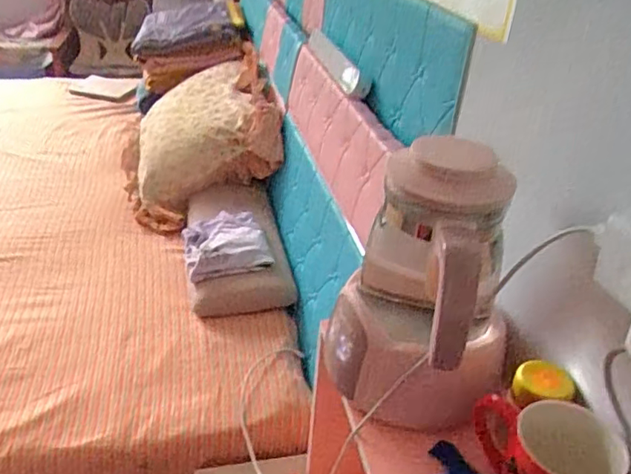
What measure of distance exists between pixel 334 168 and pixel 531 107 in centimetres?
39.9

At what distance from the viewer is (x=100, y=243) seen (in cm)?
136.5

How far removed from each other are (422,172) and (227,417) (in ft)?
1.97

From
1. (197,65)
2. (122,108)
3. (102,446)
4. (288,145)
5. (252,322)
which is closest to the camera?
(102,446)

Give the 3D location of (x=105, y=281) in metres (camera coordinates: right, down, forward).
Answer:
(-0.458, 0.096, 1.227)

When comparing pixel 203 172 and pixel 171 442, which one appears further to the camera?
pixel 203 172

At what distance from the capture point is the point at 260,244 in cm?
118.3

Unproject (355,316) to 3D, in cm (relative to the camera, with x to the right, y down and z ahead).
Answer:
(3.9, 7.9, 55.4)

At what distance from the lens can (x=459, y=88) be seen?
73.6 cm

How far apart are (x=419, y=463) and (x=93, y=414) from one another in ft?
1.88

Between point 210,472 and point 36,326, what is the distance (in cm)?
48.2

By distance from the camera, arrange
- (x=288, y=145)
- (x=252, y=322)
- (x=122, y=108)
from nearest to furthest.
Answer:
(x=252, y=322) < (x=288, y=145) < (x=122, y=108)

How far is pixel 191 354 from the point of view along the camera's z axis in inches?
39.43

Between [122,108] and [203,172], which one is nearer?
[203,172]

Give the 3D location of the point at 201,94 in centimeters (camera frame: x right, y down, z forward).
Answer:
(-33.3, -41.5, 164.2)

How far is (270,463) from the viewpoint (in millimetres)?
883

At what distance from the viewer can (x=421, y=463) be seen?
0.56 meters

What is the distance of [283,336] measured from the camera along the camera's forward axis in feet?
3.42

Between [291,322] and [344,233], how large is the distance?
0.752 ft

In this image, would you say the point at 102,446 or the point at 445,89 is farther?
the point at 102,446

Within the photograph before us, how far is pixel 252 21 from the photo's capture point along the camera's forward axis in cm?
210.4

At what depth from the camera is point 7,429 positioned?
0.85 m
